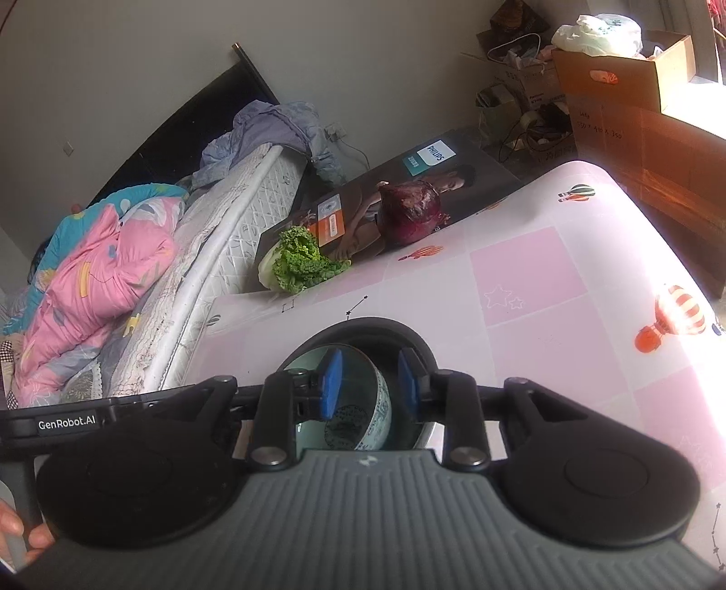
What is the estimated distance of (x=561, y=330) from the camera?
245 millimetres

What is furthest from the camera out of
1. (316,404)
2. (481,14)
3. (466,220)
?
(481,14)

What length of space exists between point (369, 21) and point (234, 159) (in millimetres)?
896

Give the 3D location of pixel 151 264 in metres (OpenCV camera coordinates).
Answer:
(-0.556, -0.036, 0.748)

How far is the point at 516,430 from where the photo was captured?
0.069m

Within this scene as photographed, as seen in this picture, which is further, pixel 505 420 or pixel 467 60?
pixel 467 60

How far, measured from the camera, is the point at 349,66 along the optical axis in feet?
4.583

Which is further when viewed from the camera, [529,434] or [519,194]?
[519,194]

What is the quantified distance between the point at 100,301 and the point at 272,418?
2.827ft

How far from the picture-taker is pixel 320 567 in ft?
0.106

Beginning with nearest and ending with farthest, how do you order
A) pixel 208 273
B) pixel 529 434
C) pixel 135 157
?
pixel 529 434 → pixel 208 273 → pixel 135 157

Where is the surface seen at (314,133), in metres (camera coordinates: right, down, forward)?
(-0.226, -0.611, 1.335)

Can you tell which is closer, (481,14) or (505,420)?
(505,420)

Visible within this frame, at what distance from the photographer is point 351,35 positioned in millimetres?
1295

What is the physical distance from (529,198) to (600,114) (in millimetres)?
523

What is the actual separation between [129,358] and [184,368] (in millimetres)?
124

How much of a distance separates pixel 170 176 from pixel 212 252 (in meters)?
1.288

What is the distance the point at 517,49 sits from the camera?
1.068m

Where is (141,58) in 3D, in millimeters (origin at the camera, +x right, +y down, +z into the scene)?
(-1250, -1215, 1265)

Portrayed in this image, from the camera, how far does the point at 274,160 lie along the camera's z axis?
3.959ft

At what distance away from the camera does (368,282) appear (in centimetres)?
41.5

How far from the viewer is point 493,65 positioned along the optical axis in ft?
4.131

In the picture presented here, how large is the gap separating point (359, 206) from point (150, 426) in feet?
2.136
